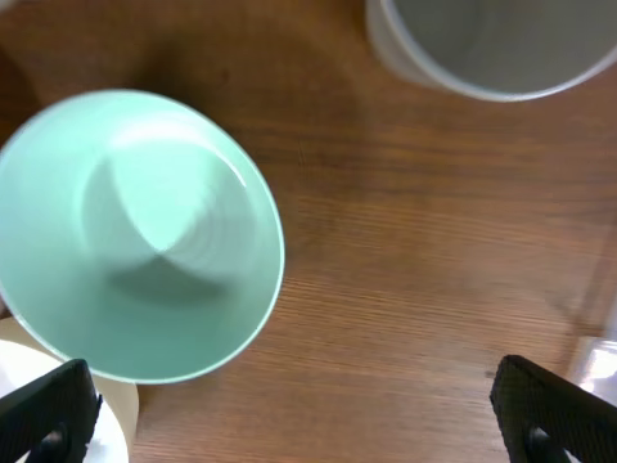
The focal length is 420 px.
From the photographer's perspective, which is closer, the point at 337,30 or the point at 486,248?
the point at 337,30

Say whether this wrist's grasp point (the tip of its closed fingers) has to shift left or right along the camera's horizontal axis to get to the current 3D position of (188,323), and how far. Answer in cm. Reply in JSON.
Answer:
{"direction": "left", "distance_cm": 5.7}

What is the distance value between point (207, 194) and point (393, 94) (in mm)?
99

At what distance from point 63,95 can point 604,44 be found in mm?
211

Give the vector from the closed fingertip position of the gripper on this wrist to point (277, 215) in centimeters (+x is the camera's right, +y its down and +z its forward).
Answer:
(-0.9, -4.0, 6.3)

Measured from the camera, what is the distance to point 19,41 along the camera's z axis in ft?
0.61

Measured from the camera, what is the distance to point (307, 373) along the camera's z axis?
0.23m

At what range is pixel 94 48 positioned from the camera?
187mm

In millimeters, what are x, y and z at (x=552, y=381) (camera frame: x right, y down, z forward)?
(46, 28, 79)

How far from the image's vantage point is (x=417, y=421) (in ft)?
0.78

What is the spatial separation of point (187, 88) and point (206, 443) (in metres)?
0.20

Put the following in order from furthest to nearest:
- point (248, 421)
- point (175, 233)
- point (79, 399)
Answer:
point (248, 421)
point (175, 233)
point (79, 399)

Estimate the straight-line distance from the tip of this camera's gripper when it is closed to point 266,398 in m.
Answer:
0.15

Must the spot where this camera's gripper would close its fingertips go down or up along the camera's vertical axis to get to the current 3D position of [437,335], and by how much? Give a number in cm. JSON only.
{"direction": "down", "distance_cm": 2.1}

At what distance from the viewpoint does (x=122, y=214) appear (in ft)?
0.67

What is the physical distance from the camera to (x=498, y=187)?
20.1cm

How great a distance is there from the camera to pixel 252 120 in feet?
0.64

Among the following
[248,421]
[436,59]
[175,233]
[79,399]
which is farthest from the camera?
[248,421]

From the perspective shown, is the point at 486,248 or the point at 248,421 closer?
the point at 486,248

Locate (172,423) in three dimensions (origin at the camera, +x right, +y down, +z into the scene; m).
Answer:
(-0.080, 0.113, 0.242)

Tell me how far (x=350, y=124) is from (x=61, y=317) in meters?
0.16

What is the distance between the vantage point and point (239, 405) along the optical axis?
23.8 cm

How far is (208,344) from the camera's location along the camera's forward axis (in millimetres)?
191

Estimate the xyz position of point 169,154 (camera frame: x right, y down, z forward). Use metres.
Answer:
(-0.066, -0.036, 0.195)

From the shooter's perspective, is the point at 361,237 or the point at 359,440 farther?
the point at 359,440

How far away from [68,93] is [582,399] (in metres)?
0.22

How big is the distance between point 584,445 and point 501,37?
0.519 feet
